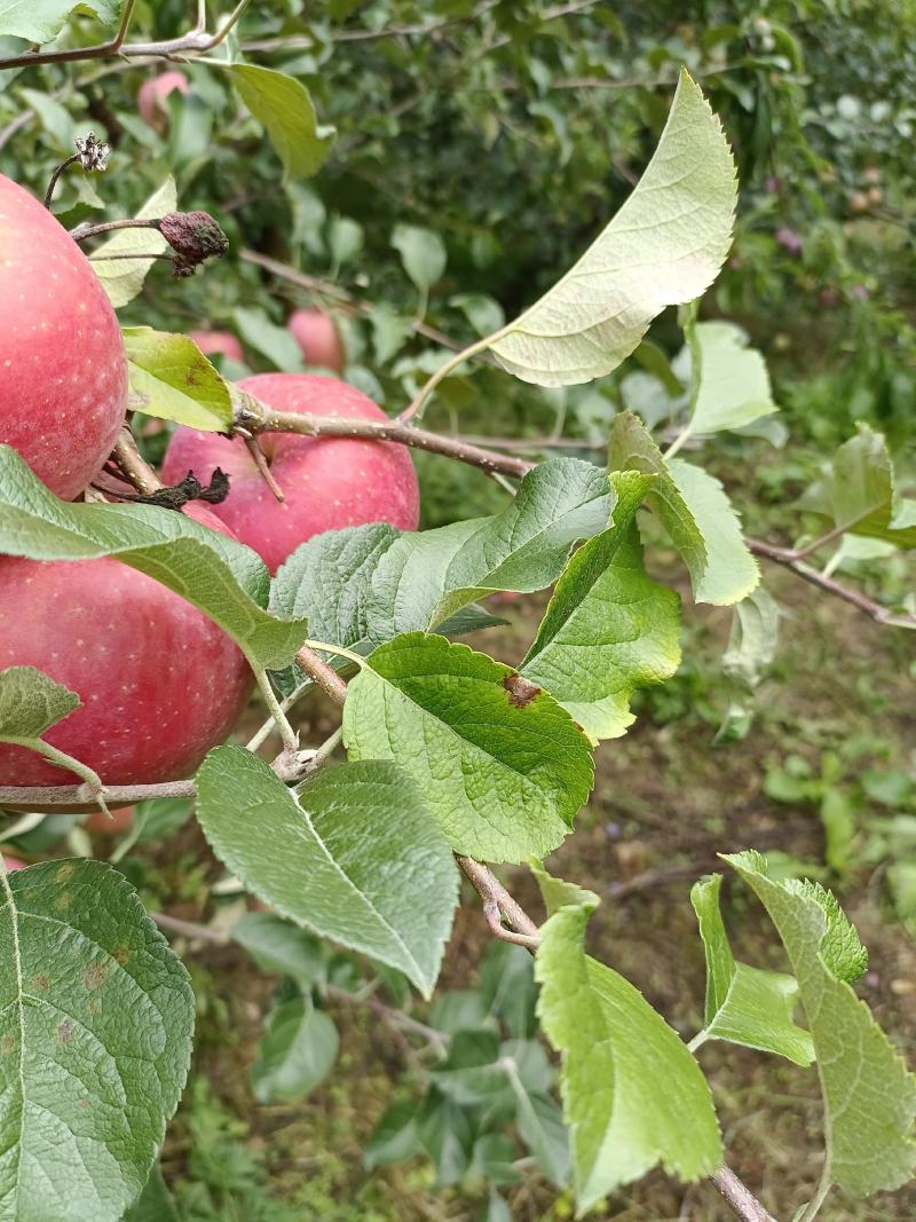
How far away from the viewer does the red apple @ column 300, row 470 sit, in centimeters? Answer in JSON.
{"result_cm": 46.7}

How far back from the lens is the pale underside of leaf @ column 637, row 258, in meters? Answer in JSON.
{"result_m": 0.453}

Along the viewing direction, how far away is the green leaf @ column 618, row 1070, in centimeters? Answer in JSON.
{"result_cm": 30.6}

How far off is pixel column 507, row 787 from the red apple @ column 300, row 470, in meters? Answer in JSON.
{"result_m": 0.152}

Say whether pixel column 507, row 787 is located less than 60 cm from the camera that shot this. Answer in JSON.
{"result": true}

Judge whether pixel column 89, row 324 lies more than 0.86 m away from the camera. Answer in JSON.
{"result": false}

